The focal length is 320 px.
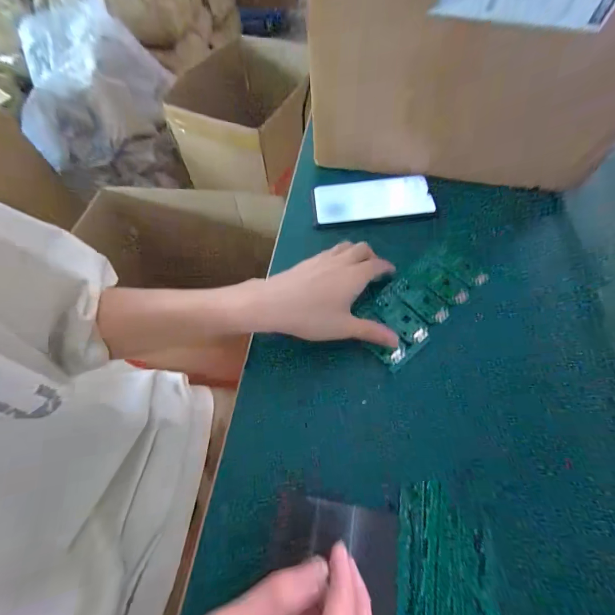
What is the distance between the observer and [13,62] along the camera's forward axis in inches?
55.24

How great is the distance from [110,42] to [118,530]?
1.312 metres

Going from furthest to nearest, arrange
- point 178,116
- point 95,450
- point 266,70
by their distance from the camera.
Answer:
1. point 266,70
2. point 178,116
3. point 95,450

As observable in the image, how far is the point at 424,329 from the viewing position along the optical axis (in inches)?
13.31

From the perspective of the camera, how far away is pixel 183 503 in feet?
1.192

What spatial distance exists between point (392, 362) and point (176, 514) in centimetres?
28.8

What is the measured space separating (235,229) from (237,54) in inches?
27.59

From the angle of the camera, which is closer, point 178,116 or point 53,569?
point 53,569

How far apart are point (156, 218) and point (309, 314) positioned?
24.21 inches

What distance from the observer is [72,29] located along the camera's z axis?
44.47 inches

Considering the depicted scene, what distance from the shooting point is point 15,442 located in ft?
0.812

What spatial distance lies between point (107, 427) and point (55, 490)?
6.5 cm

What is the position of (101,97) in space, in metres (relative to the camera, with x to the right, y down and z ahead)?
(-0.651, -0.664, 1.024)

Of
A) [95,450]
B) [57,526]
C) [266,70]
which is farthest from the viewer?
[266,70]

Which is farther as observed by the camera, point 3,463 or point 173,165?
point 173,165

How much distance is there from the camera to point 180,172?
3.697 ft

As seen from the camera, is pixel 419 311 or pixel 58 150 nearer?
pixel 419 311

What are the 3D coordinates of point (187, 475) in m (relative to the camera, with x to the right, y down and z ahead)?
(-0.142, 0.198, 0.382)

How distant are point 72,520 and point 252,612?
0.689 feet

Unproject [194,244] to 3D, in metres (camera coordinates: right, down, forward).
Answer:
(-0.271, -0.151, 0.774)

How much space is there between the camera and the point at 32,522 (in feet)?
0.835

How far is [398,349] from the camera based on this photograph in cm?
33.0

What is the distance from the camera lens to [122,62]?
3.331 feet
